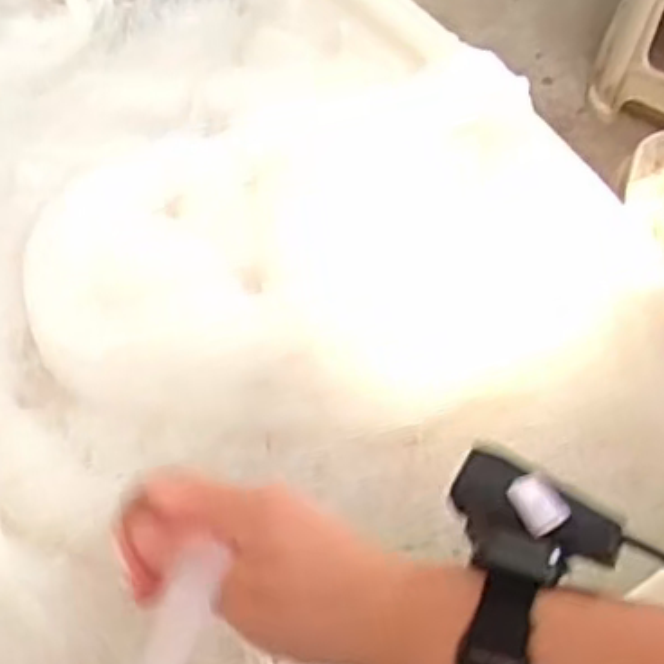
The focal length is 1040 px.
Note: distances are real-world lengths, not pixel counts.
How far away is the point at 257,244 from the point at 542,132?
200 mm

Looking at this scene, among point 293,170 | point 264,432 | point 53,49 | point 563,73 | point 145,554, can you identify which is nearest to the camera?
point 145,554

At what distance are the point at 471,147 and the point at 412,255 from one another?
0.09 metres

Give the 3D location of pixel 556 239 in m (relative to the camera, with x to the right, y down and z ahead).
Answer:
(0.141, -0.058, 0.646)

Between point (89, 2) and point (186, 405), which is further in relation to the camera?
point (89, 2)

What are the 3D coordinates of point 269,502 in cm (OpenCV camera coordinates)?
(-2.5, 6.8, 41.4)

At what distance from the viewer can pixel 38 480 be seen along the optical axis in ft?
1.90

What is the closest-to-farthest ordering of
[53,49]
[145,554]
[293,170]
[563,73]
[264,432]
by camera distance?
[145,554]
[264,432]
[293,170]
[53,49]
[563,73]

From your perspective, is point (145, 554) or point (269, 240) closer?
point (145, 554)

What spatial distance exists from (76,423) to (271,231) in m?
0.17

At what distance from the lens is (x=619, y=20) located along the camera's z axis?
1274 mm

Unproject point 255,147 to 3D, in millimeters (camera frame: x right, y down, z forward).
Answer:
(-49, -120, 696)

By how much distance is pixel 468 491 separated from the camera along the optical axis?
41.8 cm

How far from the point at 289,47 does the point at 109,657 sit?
1.538 ft

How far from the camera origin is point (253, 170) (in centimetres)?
68.6

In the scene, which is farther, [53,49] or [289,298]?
[53,49]

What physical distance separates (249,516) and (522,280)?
0.966ft

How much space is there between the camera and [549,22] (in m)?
1.40

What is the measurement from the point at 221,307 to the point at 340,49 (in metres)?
0.25

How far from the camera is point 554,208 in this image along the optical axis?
25.83 inches

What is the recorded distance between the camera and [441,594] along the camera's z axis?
397 mm

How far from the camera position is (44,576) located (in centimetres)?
55.2

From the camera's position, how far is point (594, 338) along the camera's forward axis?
2.014 ft
